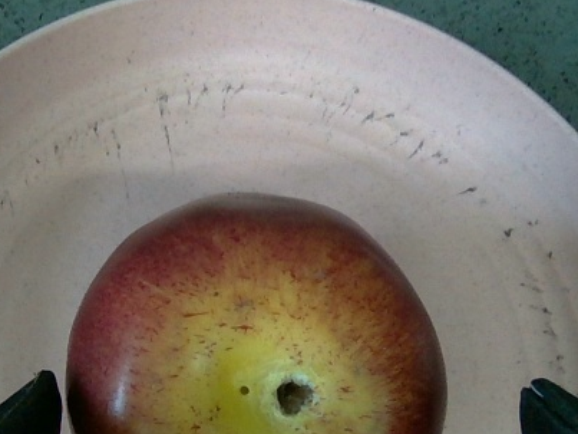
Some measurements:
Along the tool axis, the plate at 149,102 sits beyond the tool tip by 10.7 cm.
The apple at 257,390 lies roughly 1.2 cm from the fingertips.
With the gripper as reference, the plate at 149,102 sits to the left.
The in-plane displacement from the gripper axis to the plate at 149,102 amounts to 3.5 cm to the left and 2.6 cm up.
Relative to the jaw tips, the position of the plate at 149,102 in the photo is higher.
